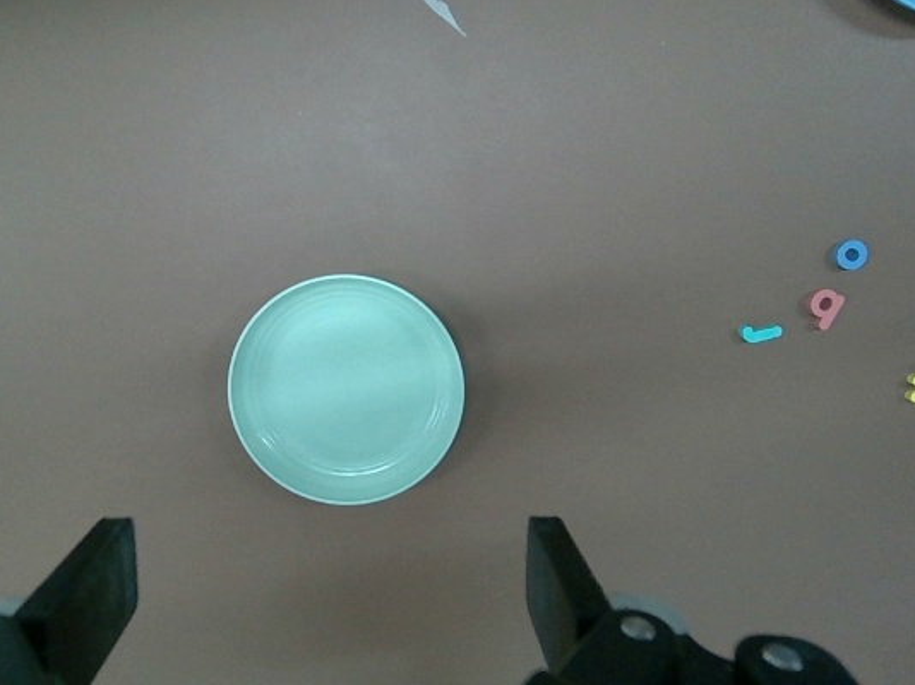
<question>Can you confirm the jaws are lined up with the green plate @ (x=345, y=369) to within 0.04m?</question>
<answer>no</answer>
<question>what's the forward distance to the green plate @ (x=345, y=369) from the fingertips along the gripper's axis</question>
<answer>0.406m</answer>
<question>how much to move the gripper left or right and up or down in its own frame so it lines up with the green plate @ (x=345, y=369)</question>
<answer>0.016m left / 0.049m down</answer>
